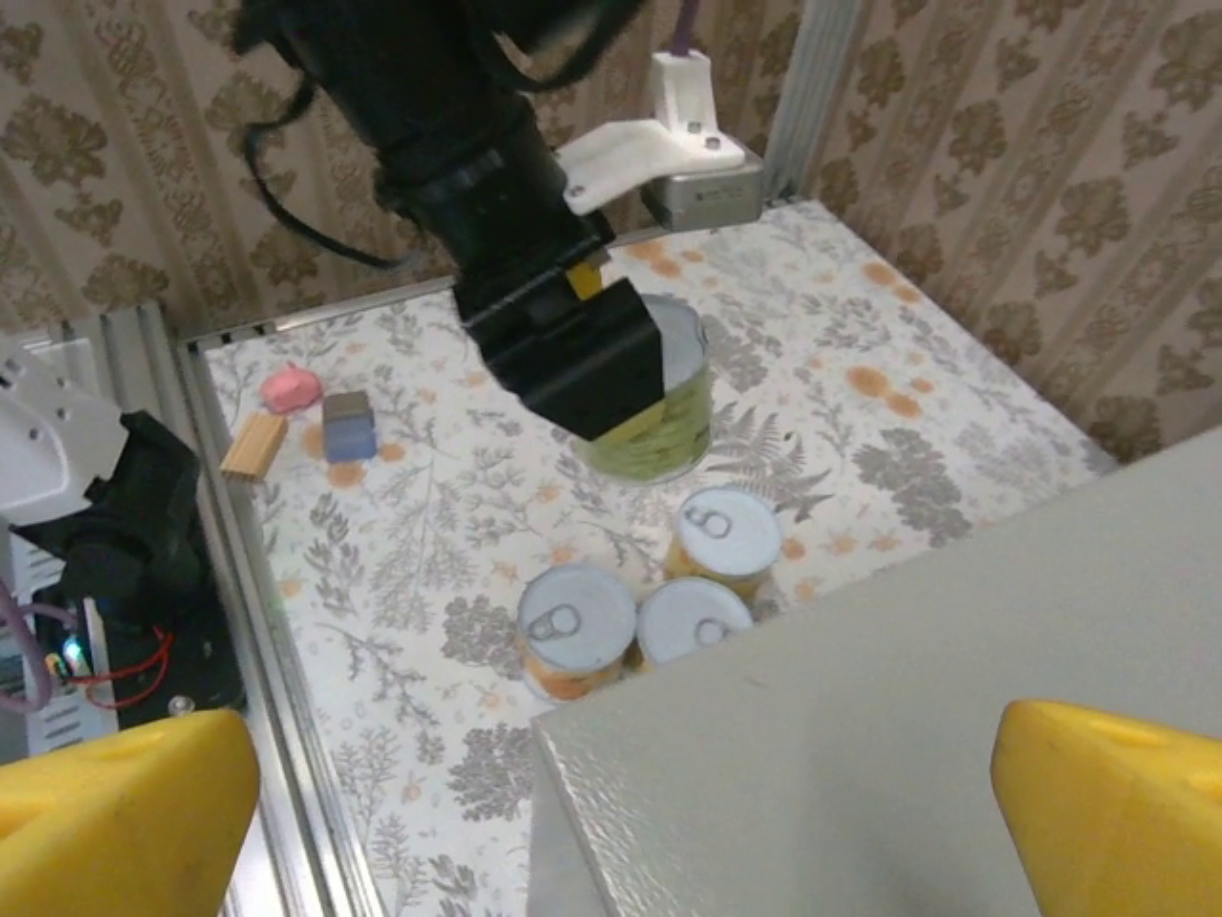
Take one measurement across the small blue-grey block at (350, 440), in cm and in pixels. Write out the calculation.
Actual size ≈ 4.0 cm
Opposite edges: (323, 440), (375, 440)
Size in pixels = 375 − 323 = 52 px
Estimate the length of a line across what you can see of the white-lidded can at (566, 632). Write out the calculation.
Actual size ≈ 7.2 cm
Opposite edges: (518, 632), (634, 632)
Size in pixels = 634 − 518 = 116 px
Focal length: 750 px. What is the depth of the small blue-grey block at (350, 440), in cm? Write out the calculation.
Distance from the camera = focal length × actual size / size in pixels = 750 × 4.0 / 52 = 57.7 cm
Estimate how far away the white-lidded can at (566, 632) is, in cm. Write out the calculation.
Distance from the camera = focal length × actual size / size in pixels = 750 × 7.2 / 116 = 46.6 cm
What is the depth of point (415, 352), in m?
0.68
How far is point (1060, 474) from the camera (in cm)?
66.9
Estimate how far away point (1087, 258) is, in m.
0.67
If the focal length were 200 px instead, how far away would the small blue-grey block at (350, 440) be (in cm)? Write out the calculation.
Distance from the camera = focal length × actual size / size in pixels = 200 × 4.0 / 52 = 15.4 cm
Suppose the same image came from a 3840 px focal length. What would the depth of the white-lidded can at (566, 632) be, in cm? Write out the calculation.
Distance from the camera = focal length × actual size / size in pixels = 3840 × 7.2 / 116 = 238.3 cm
